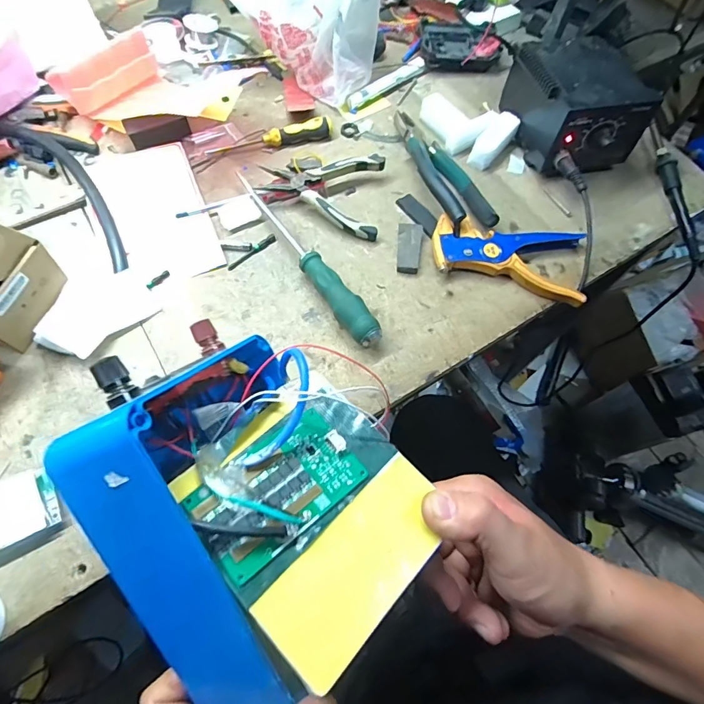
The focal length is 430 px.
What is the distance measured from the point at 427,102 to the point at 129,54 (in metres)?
0.378

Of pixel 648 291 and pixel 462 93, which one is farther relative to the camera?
pixel 648 291

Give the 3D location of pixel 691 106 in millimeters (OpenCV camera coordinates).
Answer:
(1073, -776, 1376)

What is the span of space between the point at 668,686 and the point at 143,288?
1.736 ft

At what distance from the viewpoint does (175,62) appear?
600 millimetres

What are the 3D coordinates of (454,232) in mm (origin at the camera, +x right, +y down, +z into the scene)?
(112, -130, 473)

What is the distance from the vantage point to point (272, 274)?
47.0cm

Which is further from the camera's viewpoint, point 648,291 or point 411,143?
point 648,291

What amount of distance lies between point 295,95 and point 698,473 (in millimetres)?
1329

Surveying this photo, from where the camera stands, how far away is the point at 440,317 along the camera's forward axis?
0.456m

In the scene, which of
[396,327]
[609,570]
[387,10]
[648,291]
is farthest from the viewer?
[648,291]

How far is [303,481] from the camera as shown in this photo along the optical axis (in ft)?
0.809

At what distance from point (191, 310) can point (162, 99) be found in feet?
1.028

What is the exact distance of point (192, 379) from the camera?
264 millimetres

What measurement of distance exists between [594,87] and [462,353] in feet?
1.099

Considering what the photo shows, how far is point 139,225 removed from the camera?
0.482m

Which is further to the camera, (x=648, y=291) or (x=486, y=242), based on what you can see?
(x=648, y=291)

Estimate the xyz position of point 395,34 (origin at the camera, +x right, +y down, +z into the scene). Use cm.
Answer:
(6.4, -46.7, 64.1)

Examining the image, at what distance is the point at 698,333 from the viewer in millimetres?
1103

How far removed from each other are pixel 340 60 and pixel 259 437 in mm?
488

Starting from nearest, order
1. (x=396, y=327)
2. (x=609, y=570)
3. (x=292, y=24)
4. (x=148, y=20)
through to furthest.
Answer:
(x=609, y=570) < (x=396, y=327) < (x=292, y=24) < (x=148, y=20)

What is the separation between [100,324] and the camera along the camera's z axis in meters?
0.429

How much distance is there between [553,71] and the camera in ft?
1.605
